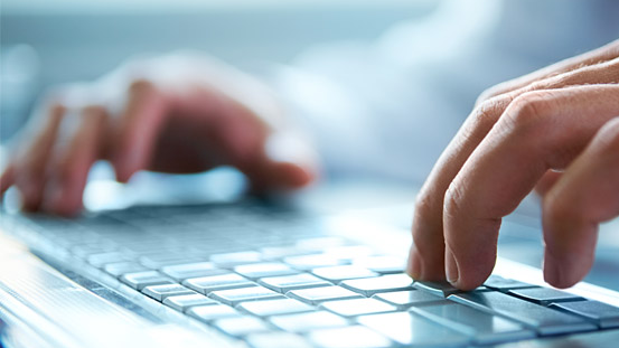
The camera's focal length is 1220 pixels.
Q1. What's the spatial distance between the silver keycap at (525, 312) and the laptop keyboard at (310, 285)?
A1. 72mm.

Q2. Need the closer of the point at (599, 174) and the laptop keyboard to the camera.
A2. The point at (599, 174).

Q3. Need depth of the point at (581, 226) from the camera.
A3. 340mm.

Q4. Length of the straight line joining the point at (581, 226) and the point at (557, 118)?
A4. 32mm.

Q5. What's the length of the vector from the point at (599, 174) to the point at (467, 262)?
A5. 56mm.

Q6. What is the depth value of the silver keycap at (525, 312)?
A6. 351mm.

Q7. Estimate the camera's range to the point at (557, 118).
A7. 348mm.

